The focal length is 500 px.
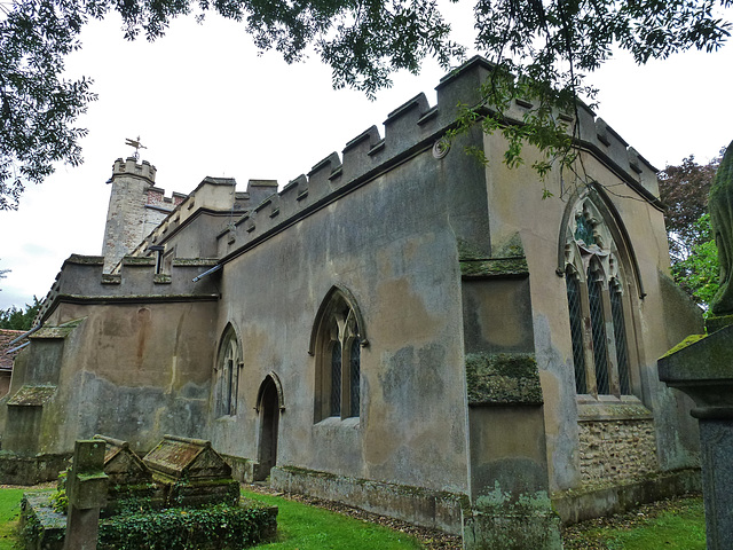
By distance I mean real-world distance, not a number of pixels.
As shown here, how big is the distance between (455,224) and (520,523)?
3.72 meters

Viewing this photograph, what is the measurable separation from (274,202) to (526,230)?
643 centimetres

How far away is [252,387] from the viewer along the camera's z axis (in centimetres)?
1118

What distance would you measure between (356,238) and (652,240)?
19.8 ft

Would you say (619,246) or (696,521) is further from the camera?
(619,246)

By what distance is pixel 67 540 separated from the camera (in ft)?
14.3

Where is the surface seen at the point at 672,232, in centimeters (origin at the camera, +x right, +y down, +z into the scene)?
(1094, -153, 1788)

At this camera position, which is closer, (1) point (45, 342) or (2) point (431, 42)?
(2) point (431, 42)

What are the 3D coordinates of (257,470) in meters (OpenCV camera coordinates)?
(-2.27, 4.05, 10.38)

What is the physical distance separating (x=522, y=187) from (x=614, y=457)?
4.14 metres

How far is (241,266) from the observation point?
41.4ft

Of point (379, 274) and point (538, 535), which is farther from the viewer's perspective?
point (379, 274)

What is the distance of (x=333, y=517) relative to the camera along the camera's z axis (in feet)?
23.2

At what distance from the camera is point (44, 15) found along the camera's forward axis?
227 inches

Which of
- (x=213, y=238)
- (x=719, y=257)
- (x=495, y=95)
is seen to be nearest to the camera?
(x=719, y=257)

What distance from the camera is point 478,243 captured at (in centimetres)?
654

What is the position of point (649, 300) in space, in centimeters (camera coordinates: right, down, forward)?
(525, 48, 927)

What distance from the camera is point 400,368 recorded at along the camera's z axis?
737cm

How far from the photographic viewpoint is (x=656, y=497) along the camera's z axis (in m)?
7.73

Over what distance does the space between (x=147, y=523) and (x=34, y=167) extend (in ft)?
15.1

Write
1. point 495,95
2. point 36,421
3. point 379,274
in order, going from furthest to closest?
point 36,421 > point 379,274 > point 495,95

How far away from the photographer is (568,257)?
7828 mm

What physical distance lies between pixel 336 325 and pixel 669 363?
6.88m
